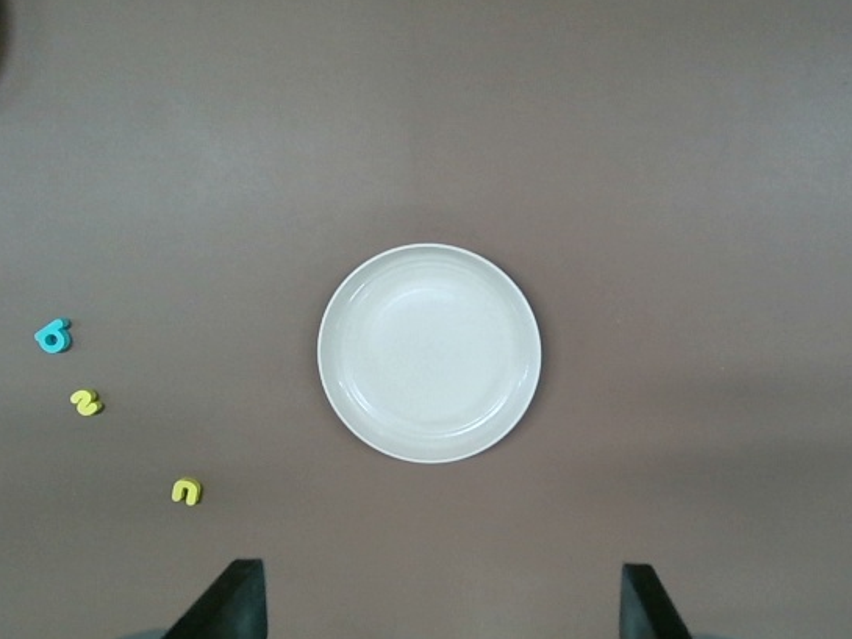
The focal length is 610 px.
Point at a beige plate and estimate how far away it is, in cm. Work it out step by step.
Position in the image: (430, 352)
Edges: (316, 353), (541, 353)
Apparent span = 541 - 316 = 225 px
Physical span ≈ 20.0 cm
Depth = focal length · physical span / apparent span = 610 · 20.0 / 225 = 54.2 cm
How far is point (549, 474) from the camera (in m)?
0.582
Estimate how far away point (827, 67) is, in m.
0.512
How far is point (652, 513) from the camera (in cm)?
58.8
